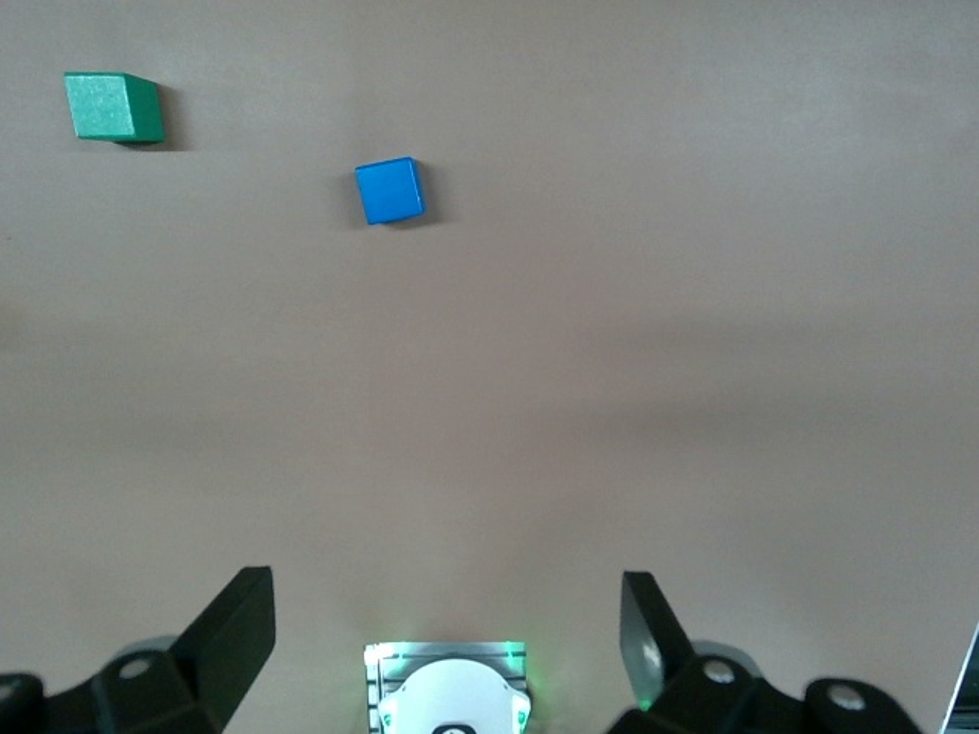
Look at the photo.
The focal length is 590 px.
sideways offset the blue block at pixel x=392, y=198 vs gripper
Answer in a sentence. The lateral shift required before the jaws line up with the blue block at pixel x=392, y=198 is 7.3 cm to the left.
